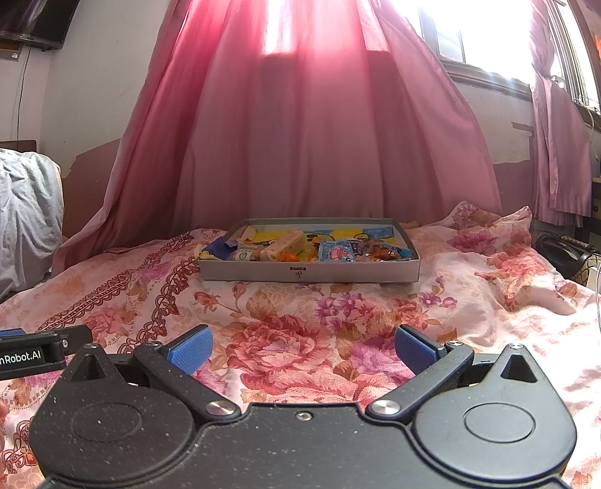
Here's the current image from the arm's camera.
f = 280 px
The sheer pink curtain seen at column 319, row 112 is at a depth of 26 in.
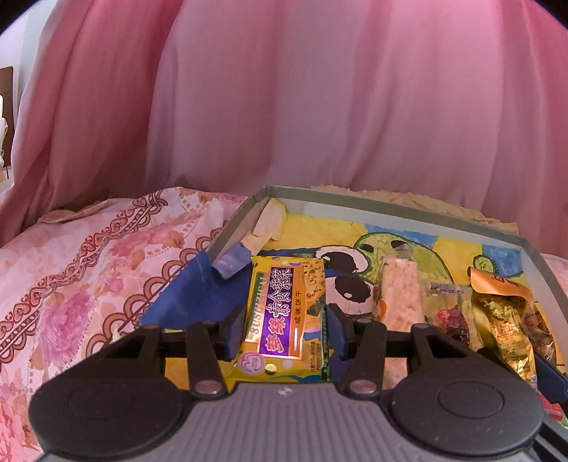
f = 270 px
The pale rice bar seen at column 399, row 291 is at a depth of 6 in.
